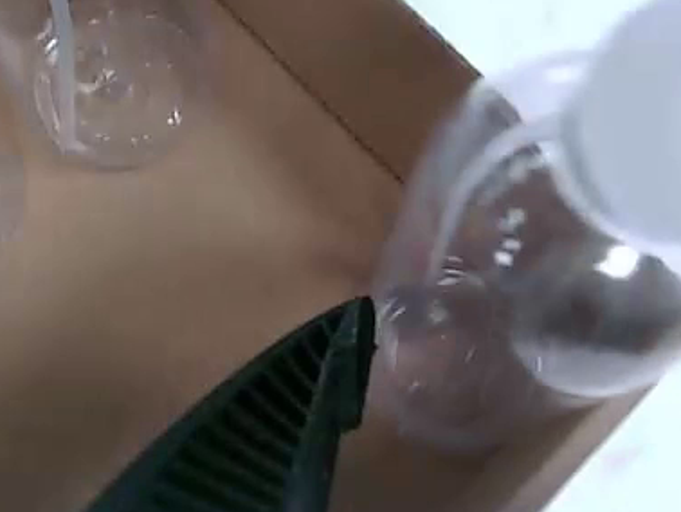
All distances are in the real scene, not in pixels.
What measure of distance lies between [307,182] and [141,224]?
4.0cm

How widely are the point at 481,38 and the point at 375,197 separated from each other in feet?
0.178

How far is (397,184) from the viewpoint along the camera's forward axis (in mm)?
204

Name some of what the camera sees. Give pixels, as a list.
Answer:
- tilted bottle [517,296]

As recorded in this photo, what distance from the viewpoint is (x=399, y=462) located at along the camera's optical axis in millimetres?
182

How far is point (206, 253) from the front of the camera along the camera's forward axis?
0.647ft

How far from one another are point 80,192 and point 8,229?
0.018m

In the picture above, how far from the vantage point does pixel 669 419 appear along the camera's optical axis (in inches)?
7.29

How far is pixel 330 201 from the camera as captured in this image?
203 mm

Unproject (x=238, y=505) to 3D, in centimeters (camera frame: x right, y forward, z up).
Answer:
(-1.1, 9.7, -2.9)

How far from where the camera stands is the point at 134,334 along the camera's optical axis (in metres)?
0.190

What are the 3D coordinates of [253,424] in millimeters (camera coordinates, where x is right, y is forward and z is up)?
(-11, 107, -22)

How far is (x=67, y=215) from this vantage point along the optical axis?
200mm

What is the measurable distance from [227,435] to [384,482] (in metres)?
0.084

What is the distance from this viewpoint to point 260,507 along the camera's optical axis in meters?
0.097
